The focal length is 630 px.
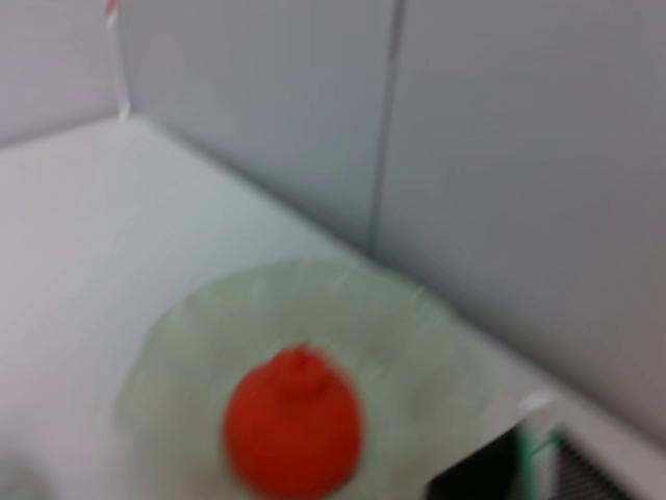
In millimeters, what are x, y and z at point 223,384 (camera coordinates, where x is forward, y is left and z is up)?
(419, 78, -89)

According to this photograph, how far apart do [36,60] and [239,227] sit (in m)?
0.321

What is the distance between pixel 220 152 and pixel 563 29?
1.385 feet

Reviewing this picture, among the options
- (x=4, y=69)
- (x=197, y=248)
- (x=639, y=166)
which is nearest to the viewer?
(x=639, y=166)

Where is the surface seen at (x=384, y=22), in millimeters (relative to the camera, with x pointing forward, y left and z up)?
(504, -35, 182)

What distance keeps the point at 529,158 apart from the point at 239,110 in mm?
331

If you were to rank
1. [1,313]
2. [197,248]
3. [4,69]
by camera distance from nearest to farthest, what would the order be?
[1,313] → [197,248] → [4,69]

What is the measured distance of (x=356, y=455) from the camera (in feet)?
1.200

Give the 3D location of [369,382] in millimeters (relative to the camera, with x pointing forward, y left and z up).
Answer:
(436, -21, -91)

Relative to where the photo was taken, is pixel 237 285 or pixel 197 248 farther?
pixel 197 248

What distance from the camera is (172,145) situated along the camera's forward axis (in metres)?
0.726

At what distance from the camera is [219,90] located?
0.680m

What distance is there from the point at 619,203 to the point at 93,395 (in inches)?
14.86

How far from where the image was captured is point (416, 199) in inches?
21.98

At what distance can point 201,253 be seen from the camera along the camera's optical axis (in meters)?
0.561

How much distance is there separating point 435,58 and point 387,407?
26.3 cm

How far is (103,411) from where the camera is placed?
1.372 ft

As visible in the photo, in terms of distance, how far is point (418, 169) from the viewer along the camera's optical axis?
0.543m

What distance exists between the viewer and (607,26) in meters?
0.388

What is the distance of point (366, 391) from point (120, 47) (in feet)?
1.827

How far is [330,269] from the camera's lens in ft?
1.514

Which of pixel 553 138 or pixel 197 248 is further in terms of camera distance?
pixel 197 248

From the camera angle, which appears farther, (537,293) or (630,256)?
(537,293)
